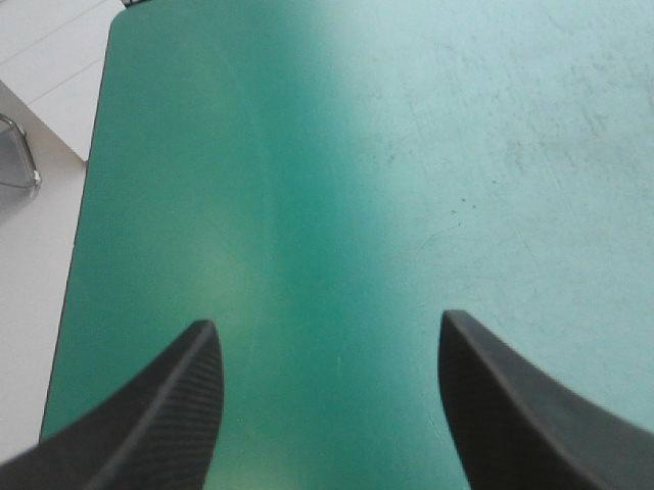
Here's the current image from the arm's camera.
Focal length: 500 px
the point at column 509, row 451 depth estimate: 3.1 inches
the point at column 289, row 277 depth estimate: 16.7 inches
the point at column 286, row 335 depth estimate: 15.6 inches
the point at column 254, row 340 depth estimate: 15.8 inches
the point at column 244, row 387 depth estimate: 15.1 inches
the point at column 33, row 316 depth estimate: 61.5 inches
